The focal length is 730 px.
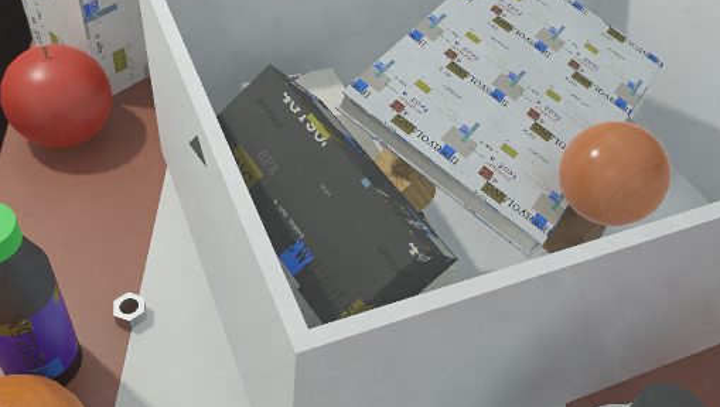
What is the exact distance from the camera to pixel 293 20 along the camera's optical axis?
1.739 feet

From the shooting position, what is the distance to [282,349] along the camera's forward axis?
0.30 meters

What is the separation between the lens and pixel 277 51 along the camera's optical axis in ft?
1.79

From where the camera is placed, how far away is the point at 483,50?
18.29 inches

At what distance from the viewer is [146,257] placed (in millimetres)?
508

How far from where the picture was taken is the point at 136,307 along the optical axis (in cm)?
48.0

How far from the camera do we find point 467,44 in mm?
463

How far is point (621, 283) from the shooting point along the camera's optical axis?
0.36 meters

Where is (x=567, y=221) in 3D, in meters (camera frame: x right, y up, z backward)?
(0.144, -0.012, -0.514)

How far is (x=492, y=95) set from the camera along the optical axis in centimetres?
44.5
